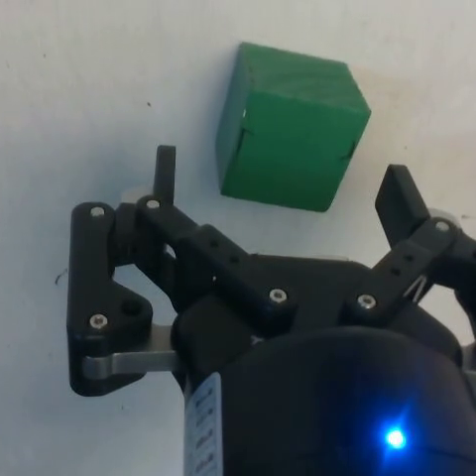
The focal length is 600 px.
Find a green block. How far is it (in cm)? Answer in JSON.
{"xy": [292, 127], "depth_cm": 23.7}
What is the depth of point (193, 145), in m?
0.296
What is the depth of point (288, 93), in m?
0.232
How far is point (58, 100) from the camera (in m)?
0.280
